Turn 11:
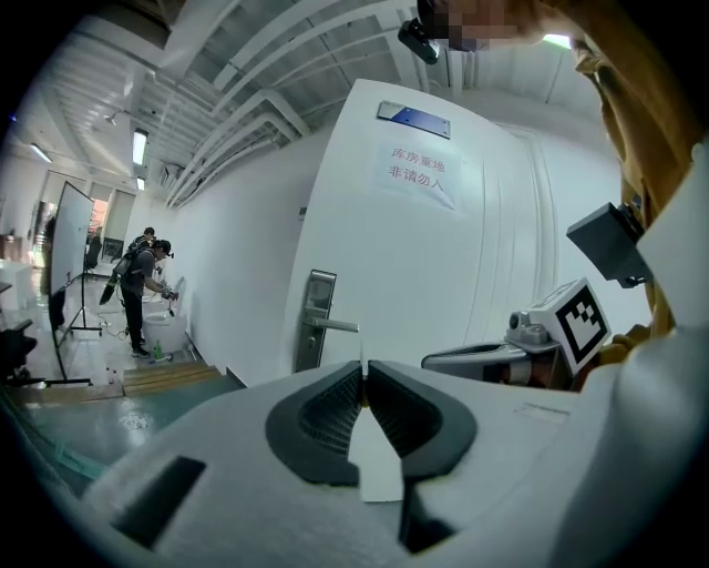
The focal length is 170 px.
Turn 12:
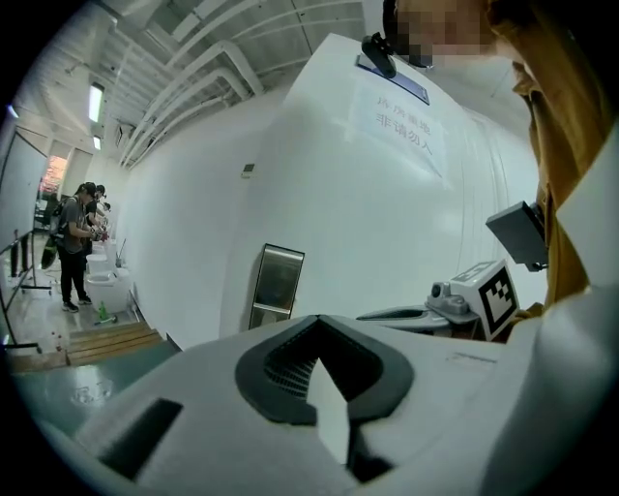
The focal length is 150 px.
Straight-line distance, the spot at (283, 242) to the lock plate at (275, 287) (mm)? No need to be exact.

67 mm.

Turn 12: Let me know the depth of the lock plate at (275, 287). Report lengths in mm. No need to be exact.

205 mm.

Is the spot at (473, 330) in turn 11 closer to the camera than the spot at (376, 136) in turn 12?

No.

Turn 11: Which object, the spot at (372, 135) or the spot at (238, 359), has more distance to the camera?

The spot at (238, 359).

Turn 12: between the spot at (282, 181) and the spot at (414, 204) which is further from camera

The spot at (414, 204).

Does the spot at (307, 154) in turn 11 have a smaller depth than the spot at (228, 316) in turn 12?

No.

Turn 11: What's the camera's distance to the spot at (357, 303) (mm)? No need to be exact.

465 mm.

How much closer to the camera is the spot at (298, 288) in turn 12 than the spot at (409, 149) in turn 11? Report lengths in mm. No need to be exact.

242 mm.

